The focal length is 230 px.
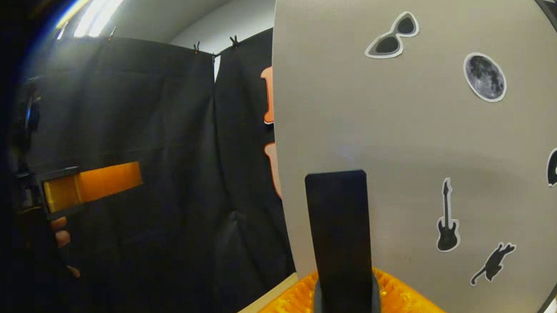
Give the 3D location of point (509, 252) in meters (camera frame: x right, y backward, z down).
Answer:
(0.175, -0.093, 0.088)

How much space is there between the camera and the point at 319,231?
0.116 m

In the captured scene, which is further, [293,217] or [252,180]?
[252,180]

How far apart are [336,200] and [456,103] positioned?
10.6 centimetres

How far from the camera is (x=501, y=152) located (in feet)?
0.323

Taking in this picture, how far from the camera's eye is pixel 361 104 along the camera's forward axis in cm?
13.7

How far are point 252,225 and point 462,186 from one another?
77.9 centimetres

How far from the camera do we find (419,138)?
4.84 inches

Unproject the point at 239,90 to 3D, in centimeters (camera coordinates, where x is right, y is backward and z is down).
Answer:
(-14.6, -77.4, -25.8)

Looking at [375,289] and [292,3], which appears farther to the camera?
[292,3]

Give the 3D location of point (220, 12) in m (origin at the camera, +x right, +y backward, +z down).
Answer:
(-0.514, -1.313, -1.155)

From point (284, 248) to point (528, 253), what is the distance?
779 millimetres

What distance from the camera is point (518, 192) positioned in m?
0.093

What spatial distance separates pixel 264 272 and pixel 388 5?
3.282 feet

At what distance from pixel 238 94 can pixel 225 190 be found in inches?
15.38

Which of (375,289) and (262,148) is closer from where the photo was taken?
(375,289)

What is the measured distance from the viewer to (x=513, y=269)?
0.089 m

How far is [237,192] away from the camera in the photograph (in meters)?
0.810

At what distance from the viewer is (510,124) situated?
0.094 metres

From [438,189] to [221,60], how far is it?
2.918 feet

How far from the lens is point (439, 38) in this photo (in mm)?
109
